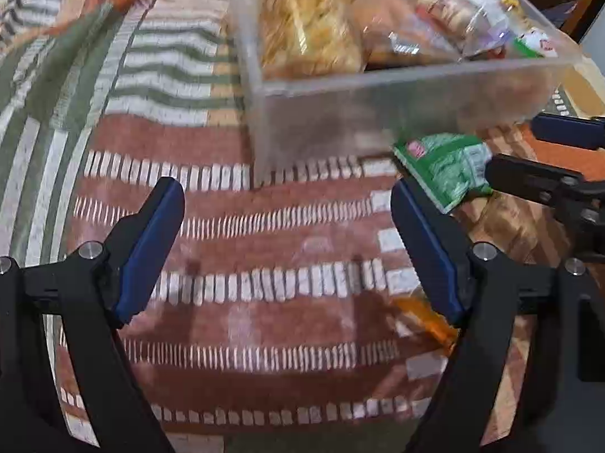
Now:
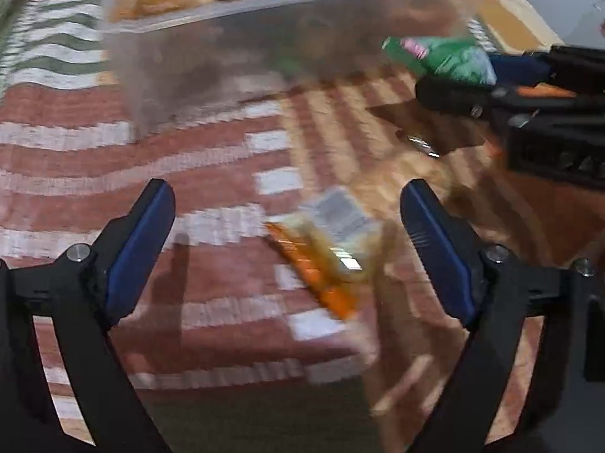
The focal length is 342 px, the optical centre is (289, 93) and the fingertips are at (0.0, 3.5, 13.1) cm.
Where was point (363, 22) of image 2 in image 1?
[473, 92]
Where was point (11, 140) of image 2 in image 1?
[110, 171]
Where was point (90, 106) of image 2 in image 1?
[200, 145]
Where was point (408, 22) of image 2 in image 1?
[506, 91]
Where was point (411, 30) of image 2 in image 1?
[505, 98]
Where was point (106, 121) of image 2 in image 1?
[220, 164]
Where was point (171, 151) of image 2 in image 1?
[292, 203]
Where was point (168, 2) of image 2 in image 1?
[320, 65]
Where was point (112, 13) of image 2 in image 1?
[259, 69]
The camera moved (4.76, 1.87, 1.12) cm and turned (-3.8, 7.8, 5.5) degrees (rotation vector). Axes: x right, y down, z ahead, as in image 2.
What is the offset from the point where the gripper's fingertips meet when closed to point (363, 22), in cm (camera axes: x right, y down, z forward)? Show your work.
In image 1: (473, 92)
Lens distortion: too large to triangulate
Estimated depth ≈ 19.7 cm
Right of the camera ≈ 4.4 cm
Down from the camera ≈ -4.2 cm
From the fingertips = (right, down, depth) - fingertips = (4.4, -4.2, 19.7) - (0.0, 3.5, 13.1) = (4.4, -7.7, 6.6) cm
Between the fingers? no
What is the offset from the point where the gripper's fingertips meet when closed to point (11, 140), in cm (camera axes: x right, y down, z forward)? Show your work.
In image 1: (110, 171)
Lens distortion: too large to triangulate
Estimated depth ≈ 16.4 cm
Right of the camera ≈ -17.9 cm
Down from the camera ≈ 3.0 cm
From the fingertips = (right, down, depth) - fingertips = (-17.9, 3.0, 16.4) - (0.0, 3.5, 13.1) = (-17.9, -0.5, 3.3) cm
Between the fingers? no
